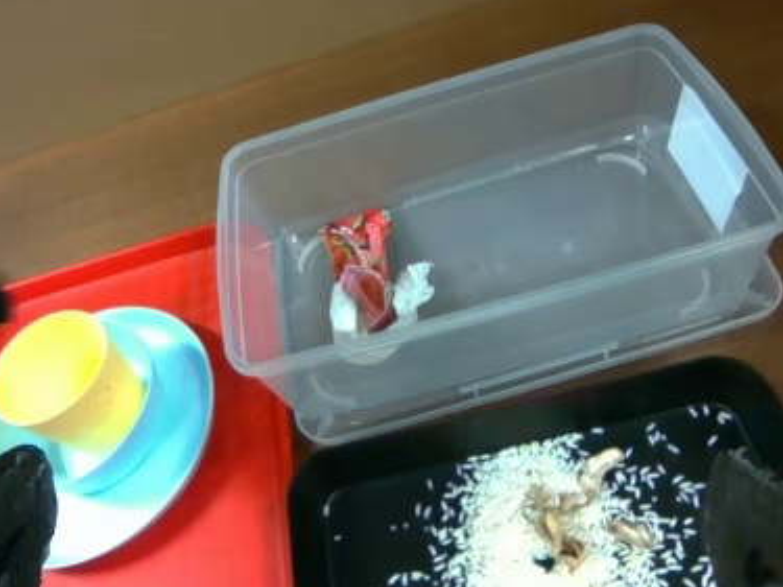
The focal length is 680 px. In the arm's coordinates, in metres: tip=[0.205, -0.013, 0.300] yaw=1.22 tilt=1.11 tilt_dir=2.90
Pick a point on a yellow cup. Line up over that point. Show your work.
Yellow cup: at (65, 387)
Going straight down, the gripper lands: below the picture
Error right in the picture ≈ -0.244 m
Error up in the picture ≈ 0.147 m
Picture right, in the arm's axes = (cos(yaw), sin(yaw)) = (cos(1.22), sin(1.22)) = (0.344, 0.939)
Picture up, in the arm's axes = (-sin(yaw), cos(yaw)) = (-0.939, 0.344)
Move = error right × picture right + error up × picture up = -0.244 × (0.344, 0.939) + 0.147 × (-0.939, 0.344) = (-0.222, -0.179) m
New position = tip + move = (0.205, -0.013) + (-0.222, -0.179) = (-0.017, -0.192) m
Distance to move = √((-0.222)² + (-0.179)²) = 0.285 m
Already lined up (within 0.02 m)? 0.285 ≥ 0.02, so no
